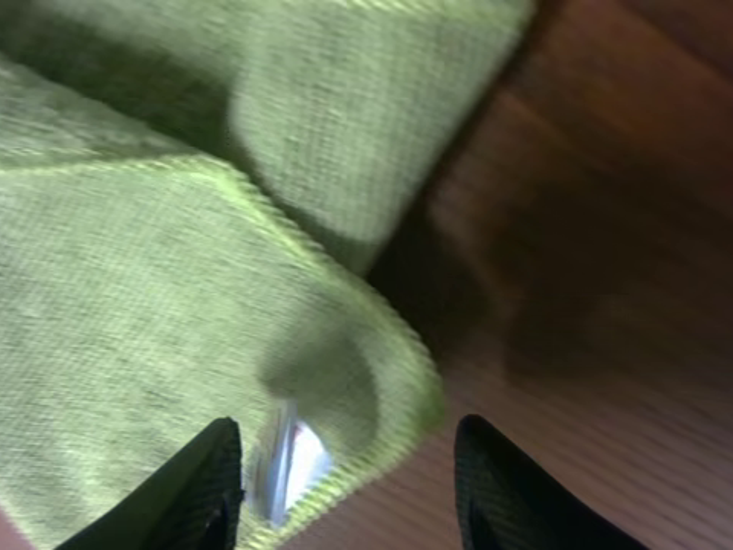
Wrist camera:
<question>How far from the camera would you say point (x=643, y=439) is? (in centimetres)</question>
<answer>It's 10.7 cm away.</answer>
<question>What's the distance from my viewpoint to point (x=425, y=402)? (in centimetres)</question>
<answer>9.7 cm or so.</answer>
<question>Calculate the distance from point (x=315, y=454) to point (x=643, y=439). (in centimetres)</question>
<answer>Close to 6.9 cm.</answer>
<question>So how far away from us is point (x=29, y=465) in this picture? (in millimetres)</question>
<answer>128 mm, roughly.</answer>
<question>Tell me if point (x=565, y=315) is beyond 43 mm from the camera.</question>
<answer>Yes.</answer>
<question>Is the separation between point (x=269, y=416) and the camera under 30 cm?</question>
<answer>Yes.</answer>
